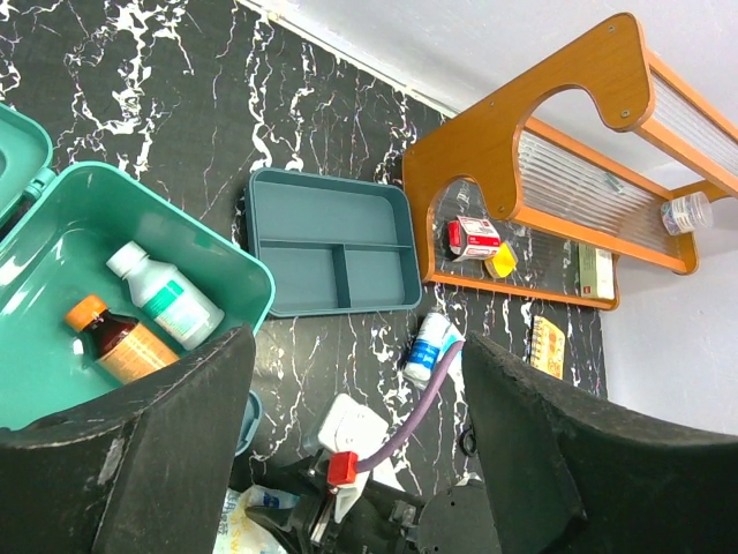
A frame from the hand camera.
Input: Tell me the gap between the fingertips and the brown bottle located at (x=123, y=346).
a) 421 mm
b) 164 mm
c) 263 mm
d) 676 mm
Output: c
Input: Tell me the gap between the fingertips and the white bottle located at (x=163, y=291).
a) 505 mm
b) 268 mm
Output: b
Input: how far in front of the tool tip is the blue label located at (x=423, y=354), along the approach
a) 322 mm
b) 202 mm
c) 818 mm
d) 513 mm
Output: b
Input: How far must you still advance to be level with the orange cap?
a) 32 mm
b) 116 mm
c) 60 mm
d) 221 mm
Output: b
Input: Q: lateral offset of the orange cap from the end effector's fingertips.
a) left 206 mm
b) right 206 mm
Output: a
